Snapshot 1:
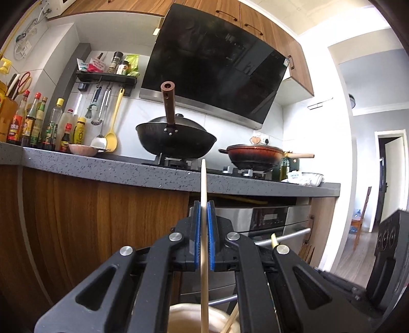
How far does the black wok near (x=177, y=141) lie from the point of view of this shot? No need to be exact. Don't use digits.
Fifty-five centimetres.
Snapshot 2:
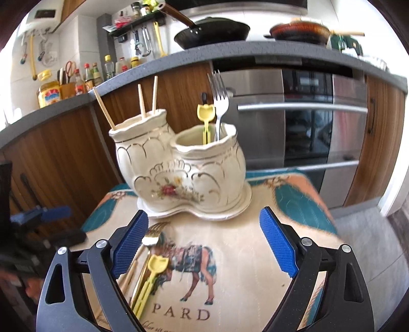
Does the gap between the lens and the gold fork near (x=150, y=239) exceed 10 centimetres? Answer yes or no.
Yes.
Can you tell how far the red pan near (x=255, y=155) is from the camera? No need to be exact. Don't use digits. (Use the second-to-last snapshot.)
Seventy-two centimetres.
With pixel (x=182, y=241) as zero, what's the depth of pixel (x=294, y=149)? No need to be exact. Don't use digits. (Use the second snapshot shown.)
Twenty-eight centimetres.
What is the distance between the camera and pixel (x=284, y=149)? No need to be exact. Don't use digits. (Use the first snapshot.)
One hundred twenty-nine centimetres.
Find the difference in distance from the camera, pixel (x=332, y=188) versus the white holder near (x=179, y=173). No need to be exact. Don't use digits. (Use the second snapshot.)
Thirty-four centimetres.
